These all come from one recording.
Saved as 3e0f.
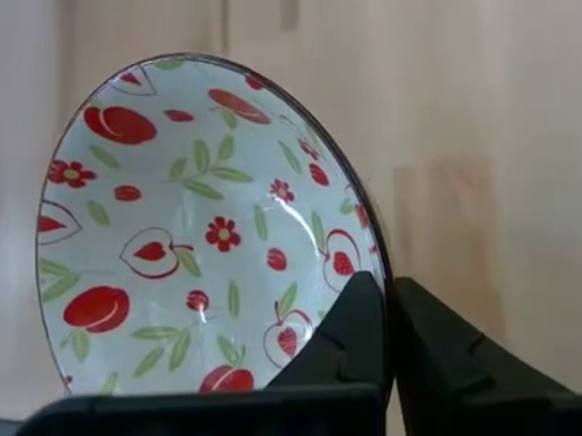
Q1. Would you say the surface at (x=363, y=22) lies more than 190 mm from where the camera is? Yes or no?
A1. Yes.

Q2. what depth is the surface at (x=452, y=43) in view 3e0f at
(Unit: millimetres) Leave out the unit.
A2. 245

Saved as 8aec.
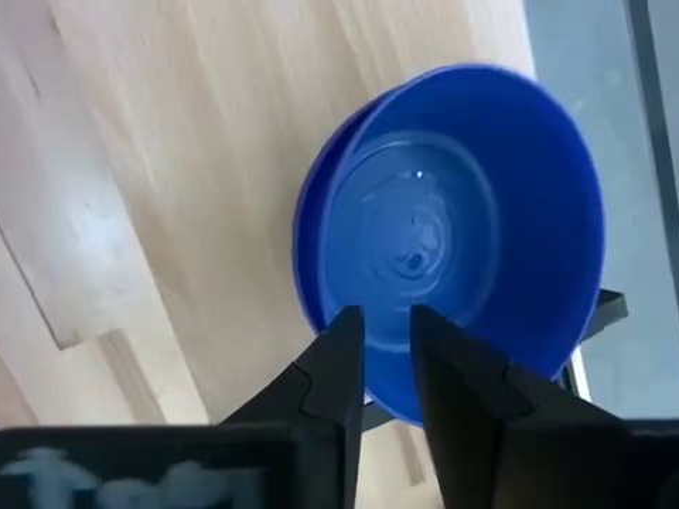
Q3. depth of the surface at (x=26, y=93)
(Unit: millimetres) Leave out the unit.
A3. 298

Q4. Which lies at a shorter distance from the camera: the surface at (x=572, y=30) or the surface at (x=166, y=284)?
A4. surface at (x=166, y=284)

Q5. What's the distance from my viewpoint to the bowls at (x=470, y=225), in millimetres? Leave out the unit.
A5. 200

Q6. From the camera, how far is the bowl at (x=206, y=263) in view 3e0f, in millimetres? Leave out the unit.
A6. 171

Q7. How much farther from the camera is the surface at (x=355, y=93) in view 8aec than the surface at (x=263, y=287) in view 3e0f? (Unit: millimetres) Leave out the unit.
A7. 41

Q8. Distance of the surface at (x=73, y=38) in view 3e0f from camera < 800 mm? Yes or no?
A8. Yes.

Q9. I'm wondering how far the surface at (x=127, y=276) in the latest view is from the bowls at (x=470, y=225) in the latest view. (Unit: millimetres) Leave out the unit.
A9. 245

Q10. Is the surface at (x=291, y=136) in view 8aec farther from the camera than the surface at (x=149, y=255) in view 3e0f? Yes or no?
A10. Yes.

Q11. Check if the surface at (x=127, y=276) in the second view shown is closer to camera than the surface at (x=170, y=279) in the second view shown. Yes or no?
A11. No.

